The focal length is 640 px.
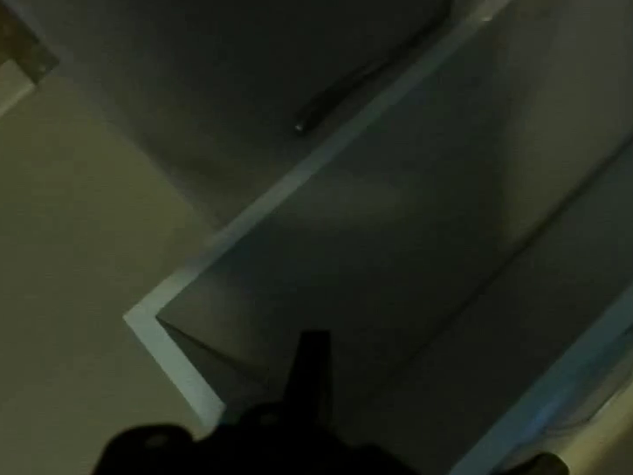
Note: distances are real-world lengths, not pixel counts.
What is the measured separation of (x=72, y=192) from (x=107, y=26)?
784 mm

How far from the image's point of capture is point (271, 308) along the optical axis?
1.463ft

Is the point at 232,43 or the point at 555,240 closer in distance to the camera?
the point at 232,43

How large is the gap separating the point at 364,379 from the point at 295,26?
0.434 meters

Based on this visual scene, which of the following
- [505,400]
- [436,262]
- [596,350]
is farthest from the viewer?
[505,400]

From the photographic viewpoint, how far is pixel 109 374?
849 mm

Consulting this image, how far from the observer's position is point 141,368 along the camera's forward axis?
84.0cm

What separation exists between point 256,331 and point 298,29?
21.6 cm

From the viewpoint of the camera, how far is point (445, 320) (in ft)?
2.365

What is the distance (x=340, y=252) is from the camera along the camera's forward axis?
0.461 m

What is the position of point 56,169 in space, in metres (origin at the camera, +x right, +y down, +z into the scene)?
(-0.386, -0.100, 1.015)

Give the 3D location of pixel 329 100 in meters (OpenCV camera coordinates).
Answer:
(0.008, -0.075, 0.360)

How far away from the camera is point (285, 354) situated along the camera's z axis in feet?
1.661

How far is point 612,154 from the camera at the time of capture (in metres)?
0.746

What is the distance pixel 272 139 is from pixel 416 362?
0.436 m

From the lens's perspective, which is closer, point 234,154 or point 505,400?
point 234,154

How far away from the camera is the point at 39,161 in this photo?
1031 millimetres

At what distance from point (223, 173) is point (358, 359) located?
320 millimetres

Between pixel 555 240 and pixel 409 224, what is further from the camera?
pixel 555 240

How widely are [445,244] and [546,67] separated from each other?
7.01 inches

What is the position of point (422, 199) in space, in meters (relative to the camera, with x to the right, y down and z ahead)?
(0.082, -0.029, 0.493)

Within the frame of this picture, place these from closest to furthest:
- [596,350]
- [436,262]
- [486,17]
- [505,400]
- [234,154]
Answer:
[596,350] < [234,154] < [486,17] < [436,262] < [505,400]

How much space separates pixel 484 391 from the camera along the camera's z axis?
68.3 cm
